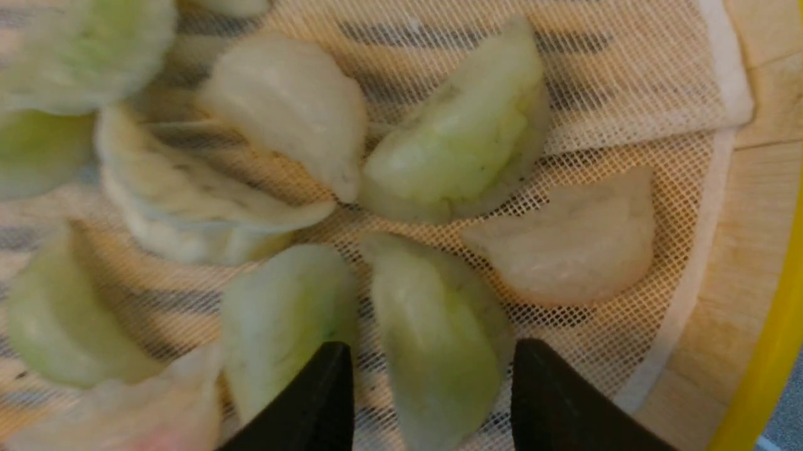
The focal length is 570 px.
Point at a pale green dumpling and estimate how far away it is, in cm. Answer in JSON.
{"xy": [432, 312], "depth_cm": 11.5}
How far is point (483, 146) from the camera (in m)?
0.121
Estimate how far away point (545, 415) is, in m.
0.093
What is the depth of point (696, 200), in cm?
12.4
